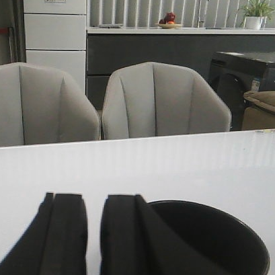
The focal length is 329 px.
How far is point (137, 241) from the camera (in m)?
0.093
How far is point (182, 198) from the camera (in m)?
0.644
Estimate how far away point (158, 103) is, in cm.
125.6
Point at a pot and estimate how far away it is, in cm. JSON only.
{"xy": [214, 241], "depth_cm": 43.8}
